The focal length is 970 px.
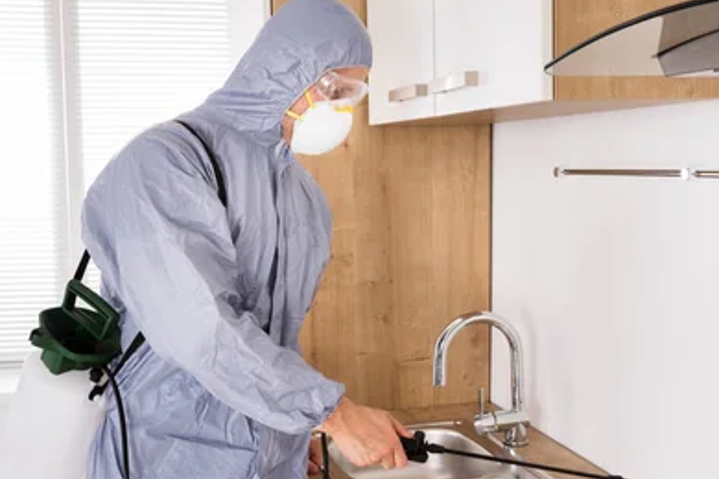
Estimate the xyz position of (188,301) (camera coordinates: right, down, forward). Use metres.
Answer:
(-0.23, 0.08, 1.29)

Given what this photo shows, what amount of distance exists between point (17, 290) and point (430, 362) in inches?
54.1

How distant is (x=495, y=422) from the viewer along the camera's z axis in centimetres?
200

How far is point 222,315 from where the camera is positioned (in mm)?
1297

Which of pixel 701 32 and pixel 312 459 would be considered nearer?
pixel 701 32

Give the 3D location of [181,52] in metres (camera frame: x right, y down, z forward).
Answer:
(-0.56, -0.58, 3.02)

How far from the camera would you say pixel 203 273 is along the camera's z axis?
1325 millimetres

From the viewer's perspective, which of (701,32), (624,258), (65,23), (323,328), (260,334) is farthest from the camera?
(65,23)

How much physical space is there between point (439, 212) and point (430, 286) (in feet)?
0.58

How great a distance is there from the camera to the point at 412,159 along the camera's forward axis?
90.6 inches

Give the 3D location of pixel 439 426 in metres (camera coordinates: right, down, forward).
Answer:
(0.18, 0.42, 2.17)

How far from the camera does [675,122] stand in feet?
5.22

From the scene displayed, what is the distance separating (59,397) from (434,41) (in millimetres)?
902

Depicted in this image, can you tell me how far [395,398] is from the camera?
7.66 feet

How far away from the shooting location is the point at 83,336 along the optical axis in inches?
57.2

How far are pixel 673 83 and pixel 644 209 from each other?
0.29 metres

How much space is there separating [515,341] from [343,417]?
2.30ft

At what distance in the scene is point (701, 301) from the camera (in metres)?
1.53

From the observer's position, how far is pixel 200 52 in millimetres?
3035

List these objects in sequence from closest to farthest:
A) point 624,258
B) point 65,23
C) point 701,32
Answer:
point 701,32 < point 624,258 < point 65,23

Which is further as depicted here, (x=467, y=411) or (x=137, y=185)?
(x=467, y=411)

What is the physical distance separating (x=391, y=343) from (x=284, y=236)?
2.74ft

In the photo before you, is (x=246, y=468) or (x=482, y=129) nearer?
(x=246, y=468)
